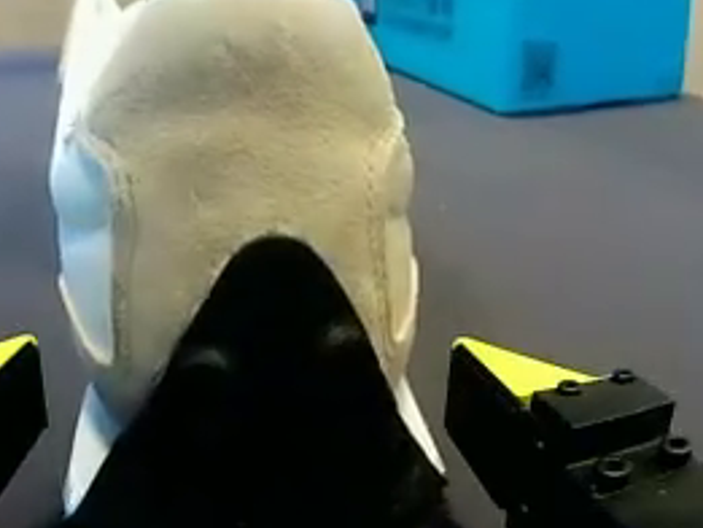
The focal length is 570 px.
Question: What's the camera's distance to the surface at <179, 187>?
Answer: Depth: 8.1 centimeters.

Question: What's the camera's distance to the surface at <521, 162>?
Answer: Depth: 35.8 centimeters.

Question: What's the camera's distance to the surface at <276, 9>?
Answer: Depth: 7.6 centimeters.

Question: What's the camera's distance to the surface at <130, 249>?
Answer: Depth: 8.2 centimeters.

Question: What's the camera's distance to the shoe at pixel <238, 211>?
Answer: Depth: 8.2 centimeters.

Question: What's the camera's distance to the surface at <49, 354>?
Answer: Depth: 17.3 centimeters.

